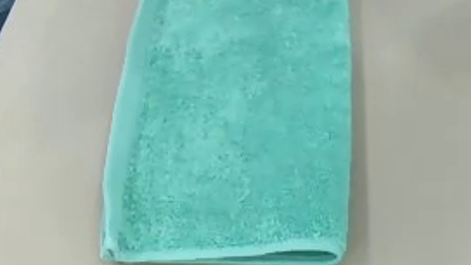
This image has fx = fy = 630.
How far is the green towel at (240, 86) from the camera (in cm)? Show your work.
True size ≈ 17.3 cm
Edges: (120, 84), (351, 89)
Apparent size = sqrt((351 - 120)^2 + (89 - 84)^2) = 231 px
Distance from the camera = focal length * true size / apparent size = 630 * 17.3 / 231 = 47.2 cm
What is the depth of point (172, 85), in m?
0.468
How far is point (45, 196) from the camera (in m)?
0.441
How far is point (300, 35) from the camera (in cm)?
48.1
